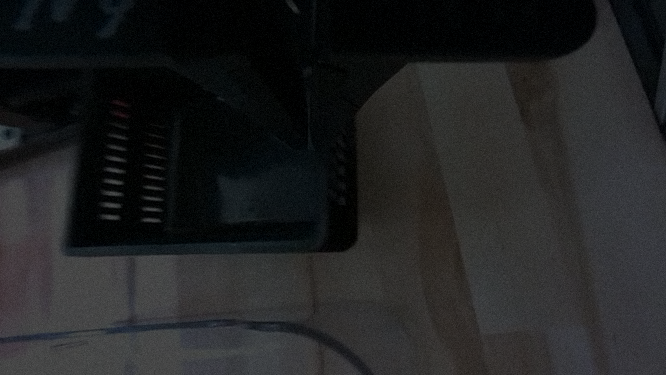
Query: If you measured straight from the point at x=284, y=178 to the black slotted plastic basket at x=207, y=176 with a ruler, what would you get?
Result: roughly 0.055 m
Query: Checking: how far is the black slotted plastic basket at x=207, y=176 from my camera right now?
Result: roughly 0.220 m
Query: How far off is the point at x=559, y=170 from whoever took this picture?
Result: roughly 0.163 m
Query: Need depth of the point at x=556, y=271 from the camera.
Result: roughly 0.157 m
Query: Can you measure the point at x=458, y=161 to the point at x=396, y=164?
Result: roughly 0.032 m
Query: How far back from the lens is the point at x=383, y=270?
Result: roughly 0.180 m
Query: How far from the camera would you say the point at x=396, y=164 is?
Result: roughly 0.186 m
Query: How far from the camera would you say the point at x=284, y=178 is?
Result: roughly 0.202 m
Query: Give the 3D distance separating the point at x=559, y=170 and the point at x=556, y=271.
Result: roughly 0.048 m
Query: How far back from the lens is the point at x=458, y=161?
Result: roughly 0.177 m
